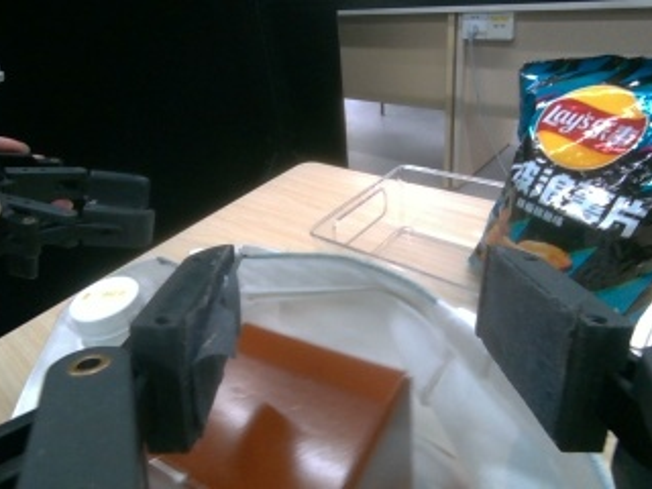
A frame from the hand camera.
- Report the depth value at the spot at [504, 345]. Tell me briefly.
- Its depth is about 3.6in.
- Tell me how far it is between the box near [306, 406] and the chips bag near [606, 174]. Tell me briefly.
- Somewhere around 10.2in.
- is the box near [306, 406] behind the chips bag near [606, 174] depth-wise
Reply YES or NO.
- NO
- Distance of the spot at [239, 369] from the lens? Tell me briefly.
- Looks like 4.4in.
